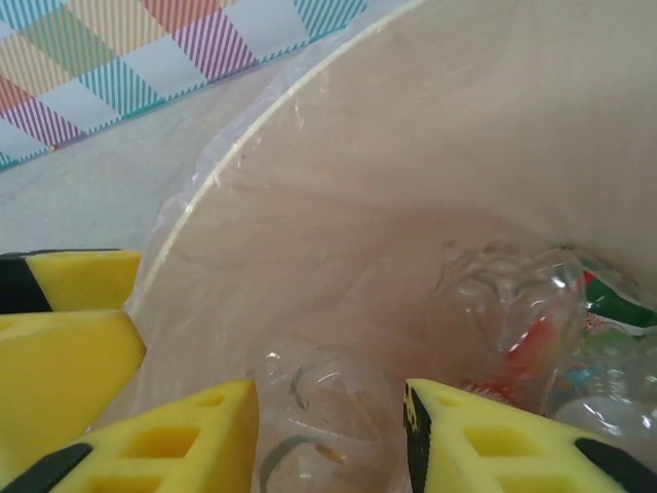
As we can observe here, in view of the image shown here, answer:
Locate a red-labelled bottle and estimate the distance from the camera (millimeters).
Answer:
(513, 329), 216 millimeters

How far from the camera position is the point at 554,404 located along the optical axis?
0.203 metres

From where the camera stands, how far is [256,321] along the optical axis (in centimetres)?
13.9

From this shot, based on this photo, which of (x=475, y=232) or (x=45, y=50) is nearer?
(x=475, y=232)

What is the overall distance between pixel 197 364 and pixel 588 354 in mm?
193

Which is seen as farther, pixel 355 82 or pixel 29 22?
pixel 29 22

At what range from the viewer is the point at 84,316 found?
9.6 cm

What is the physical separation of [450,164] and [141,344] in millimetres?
128

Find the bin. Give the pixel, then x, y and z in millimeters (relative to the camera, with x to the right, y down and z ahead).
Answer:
(493, 123), at (63, -46, 148)

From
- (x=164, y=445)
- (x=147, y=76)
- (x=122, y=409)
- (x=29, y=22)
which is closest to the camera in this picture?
(x=164, y=445)

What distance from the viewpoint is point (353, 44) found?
4.41 inches

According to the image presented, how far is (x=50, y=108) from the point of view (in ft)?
2.138

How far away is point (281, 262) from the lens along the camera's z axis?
14.5 cm

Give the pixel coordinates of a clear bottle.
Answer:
(318, 431)

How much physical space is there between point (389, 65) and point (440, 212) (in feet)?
0.274

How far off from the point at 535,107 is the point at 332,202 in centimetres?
8.0

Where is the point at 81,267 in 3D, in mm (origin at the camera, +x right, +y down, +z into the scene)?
(-104, 8, 173)

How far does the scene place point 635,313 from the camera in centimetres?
20.7

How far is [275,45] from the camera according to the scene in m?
0.577

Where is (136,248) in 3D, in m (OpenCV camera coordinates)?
(-0.253, 0.000, 0.542)
